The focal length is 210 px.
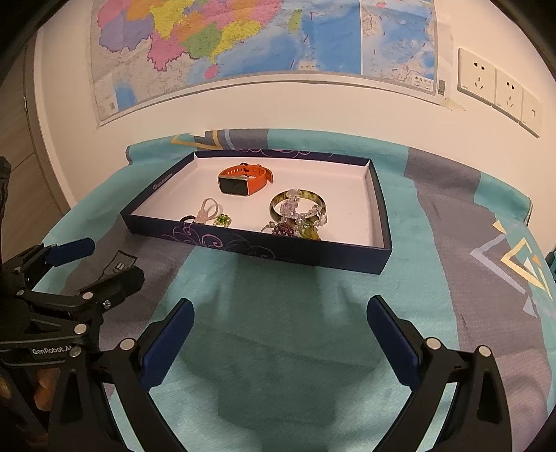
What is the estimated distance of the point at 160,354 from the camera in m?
0.066

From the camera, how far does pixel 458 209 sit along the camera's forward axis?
8.98 inches

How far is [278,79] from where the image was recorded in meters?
0.298

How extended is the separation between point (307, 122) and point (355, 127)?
86 millimetres

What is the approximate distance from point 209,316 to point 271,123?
349 mm

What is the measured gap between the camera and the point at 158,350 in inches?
2.58

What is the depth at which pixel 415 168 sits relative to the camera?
0.308m

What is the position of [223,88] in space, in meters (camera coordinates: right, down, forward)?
(-0.108, -0.297, 0.330)

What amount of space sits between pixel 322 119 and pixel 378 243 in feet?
0.855

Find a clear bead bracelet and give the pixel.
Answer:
(305, 214)

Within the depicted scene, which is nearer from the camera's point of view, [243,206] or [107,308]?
[107,308]

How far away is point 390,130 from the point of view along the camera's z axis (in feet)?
0.979

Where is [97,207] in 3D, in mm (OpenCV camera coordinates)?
(-351, -65, 296)

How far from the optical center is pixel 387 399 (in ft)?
0.314

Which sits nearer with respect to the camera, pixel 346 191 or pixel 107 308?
pixel 107 308

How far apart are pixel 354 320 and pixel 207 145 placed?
42.3cm

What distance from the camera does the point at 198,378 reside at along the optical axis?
0.380 feet

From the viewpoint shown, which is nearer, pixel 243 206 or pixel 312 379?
pixel 312 379
